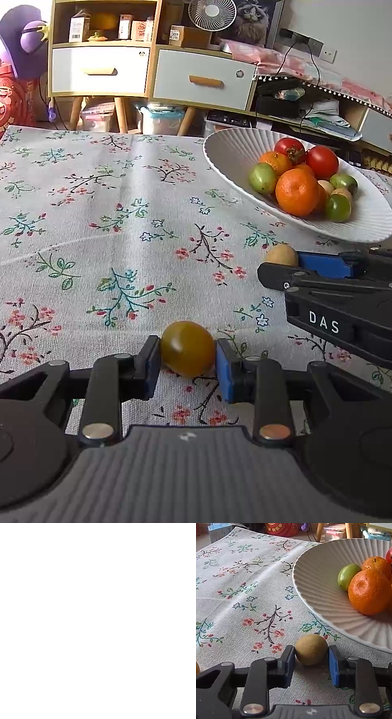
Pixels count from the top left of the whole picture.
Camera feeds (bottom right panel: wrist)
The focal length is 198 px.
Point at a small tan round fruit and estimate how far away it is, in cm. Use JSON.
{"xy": [311, 648], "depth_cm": 13.8}
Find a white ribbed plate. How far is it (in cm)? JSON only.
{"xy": [320, 589], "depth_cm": 18.8}
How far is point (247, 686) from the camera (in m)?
0.070
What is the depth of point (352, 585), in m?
0.176
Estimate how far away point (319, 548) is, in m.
0.239
